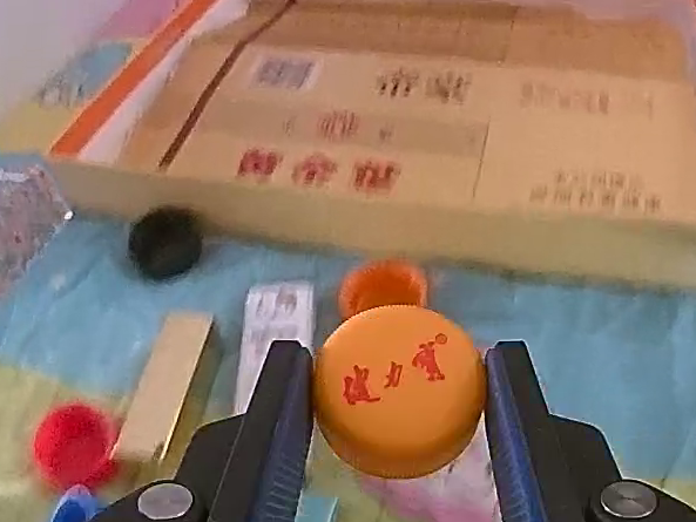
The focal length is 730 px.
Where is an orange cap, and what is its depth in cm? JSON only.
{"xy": [400, 390], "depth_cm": 11.6}
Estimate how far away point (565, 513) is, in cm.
7.3
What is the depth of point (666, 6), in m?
0.412
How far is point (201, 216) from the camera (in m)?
0.292
